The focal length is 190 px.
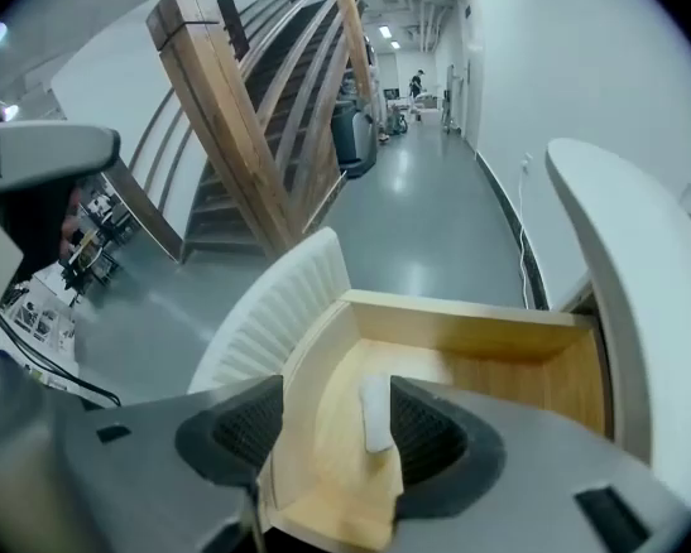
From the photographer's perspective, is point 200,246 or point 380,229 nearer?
point 380,229

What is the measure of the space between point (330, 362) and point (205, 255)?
1.757 m

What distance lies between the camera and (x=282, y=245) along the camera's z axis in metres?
0.812

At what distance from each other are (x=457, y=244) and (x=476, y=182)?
0.916 meters

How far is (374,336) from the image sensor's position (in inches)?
9.75

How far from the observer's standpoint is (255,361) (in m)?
0.126

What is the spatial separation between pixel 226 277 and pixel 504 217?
199.1 cm

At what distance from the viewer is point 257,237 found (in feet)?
2.674

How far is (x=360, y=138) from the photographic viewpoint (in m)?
1.557

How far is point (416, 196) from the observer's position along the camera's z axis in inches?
55.09

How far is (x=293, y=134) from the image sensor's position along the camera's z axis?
32.35 inches

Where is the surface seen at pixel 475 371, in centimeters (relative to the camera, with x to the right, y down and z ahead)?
(17.1, 12.1, 20.6)

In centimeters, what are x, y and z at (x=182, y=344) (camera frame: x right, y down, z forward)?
(-103.0, 41.9, 93.2)

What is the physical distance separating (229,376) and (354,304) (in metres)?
0.132

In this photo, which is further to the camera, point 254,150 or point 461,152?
point 461,152

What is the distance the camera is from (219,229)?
1386mm

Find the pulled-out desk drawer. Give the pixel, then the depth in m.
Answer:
(469, 322), 0.164 m

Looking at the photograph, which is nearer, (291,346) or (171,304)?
(291,346)
